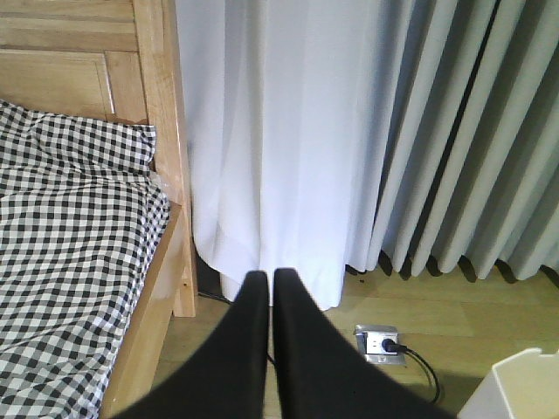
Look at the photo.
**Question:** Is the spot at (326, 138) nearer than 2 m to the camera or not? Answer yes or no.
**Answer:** Yes

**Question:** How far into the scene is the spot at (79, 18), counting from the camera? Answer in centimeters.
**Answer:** 80.4 cm

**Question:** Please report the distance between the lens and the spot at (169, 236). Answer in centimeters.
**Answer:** 92.5 cm

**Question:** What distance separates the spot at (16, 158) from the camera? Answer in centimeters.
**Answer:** 81.9 cm

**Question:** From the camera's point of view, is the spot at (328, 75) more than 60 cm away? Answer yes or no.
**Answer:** Yes

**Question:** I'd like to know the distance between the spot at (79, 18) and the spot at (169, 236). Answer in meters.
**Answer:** 0.455 m

